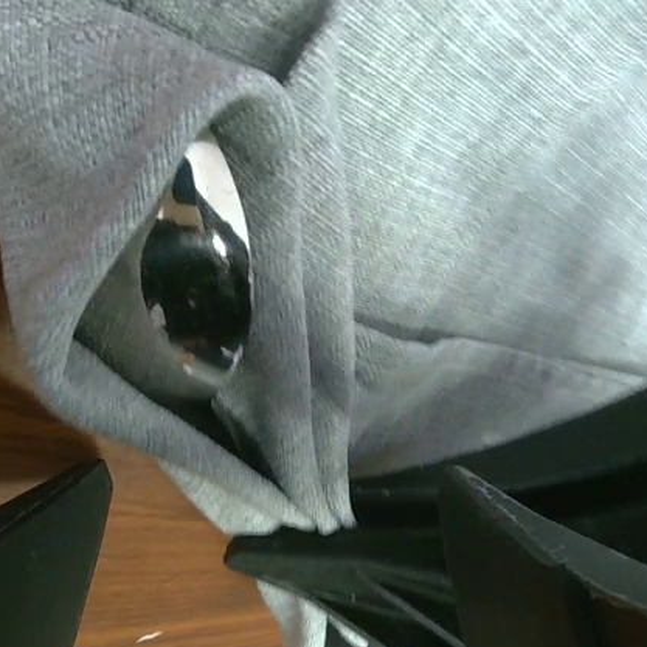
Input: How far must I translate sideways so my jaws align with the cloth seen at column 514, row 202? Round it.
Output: The off-center distance of the cloth seen at column 514, row 202 from the gripper centerline is 7 centimetres right.
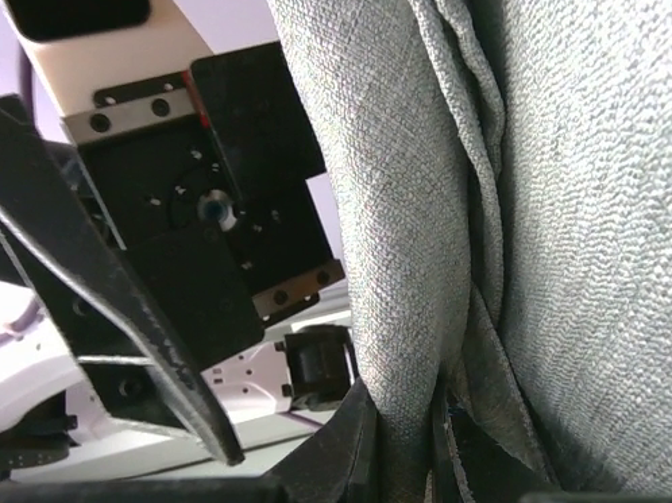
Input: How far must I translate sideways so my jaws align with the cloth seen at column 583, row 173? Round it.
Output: The off-center distance of the cloth seen at column 583, row 173 from the gripper centerline is 3 centimetres right.
